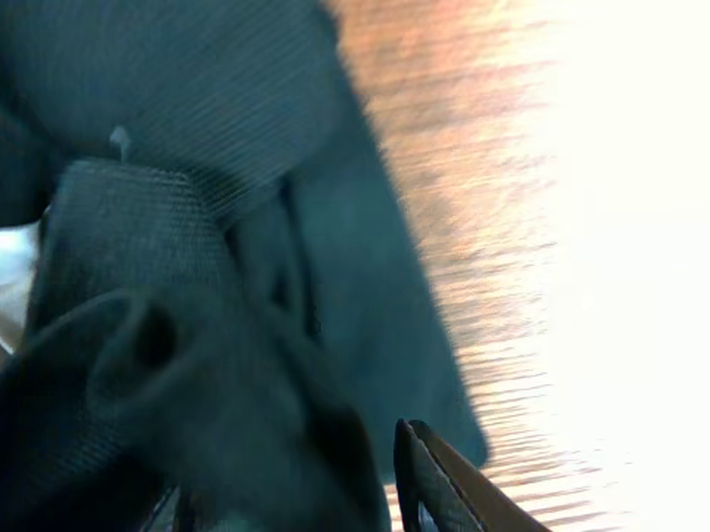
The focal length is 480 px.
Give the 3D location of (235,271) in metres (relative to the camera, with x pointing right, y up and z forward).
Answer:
(-0.032, -0.001, 0.126)

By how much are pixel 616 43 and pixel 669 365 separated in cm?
9.5

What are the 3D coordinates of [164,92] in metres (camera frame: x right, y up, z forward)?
(-0.049, 0.045, 0.119)

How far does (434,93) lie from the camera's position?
13.8 cm

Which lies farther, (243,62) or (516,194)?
(516,194)

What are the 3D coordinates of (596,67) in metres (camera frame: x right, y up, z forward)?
(0.067, 0.056, 0.140)

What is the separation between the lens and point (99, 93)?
118 millimetres

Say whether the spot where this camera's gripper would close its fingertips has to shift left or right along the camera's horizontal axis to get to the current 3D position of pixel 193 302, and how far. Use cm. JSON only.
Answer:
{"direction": "left", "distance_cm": 3.0}

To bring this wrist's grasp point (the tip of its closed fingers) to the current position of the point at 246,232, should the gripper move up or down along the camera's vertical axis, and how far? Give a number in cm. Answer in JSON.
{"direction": "up", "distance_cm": 4.3}

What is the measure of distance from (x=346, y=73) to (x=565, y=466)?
13.4 cm

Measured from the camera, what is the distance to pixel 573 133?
0.142 metres

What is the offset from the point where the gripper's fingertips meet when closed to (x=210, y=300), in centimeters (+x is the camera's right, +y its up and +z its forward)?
(-2.6, 2.6, 2.4)

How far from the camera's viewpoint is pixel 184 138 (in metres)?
0.121

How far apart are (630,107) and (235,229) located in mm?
116

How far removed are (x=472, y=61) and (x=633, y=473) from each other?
0.438 ft

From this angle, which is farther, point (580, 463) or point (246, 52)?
point (580, 463)

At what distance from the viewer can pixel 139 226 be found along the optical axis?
0.386ft

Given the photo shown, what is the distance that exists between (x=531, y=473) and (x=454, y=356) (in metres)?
0.047

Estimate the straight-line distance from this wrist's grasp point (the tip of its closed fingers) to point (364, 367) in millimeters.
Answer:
44

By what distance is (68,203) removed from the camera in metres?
0.118

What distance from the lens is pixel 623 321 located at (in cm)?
15.0

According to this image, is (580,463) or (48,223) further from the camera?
(580,463)

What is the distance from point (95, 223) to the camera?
11.7cm

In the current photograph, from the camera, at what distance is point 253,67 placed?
121mm

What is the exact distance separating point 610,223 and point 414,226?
0.185 ft
